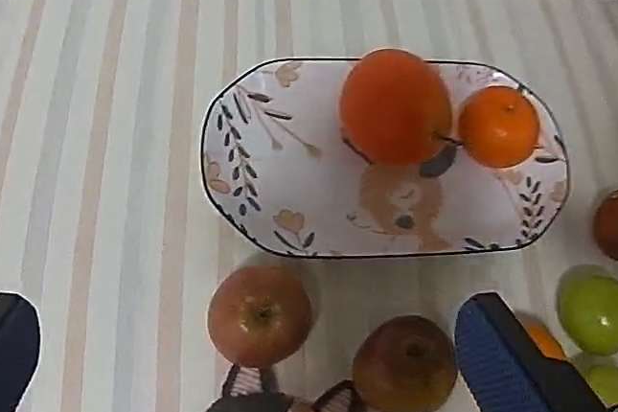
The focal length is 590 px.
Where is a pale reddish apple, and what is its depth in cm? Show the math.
Position in the image: (258, 311)
Edge pixels: (208, 316), (312, 316)
Size in the image = 312 - 208 = 104 px
Actual size: about 6.1 cm
Depth = focal length * actual size / size in the image = 590 * 6.1 / 104 = 34.6 cm
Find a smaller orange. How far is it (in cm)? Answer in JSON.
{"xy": [497, 121], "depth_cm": 38.9}
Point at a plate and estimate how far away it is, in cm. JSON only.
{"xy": [279, 169], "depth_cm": 42.3}
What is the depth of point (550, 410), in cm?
7.4
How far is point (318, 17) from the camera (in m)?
0.502
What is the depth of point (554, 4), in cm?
51.5
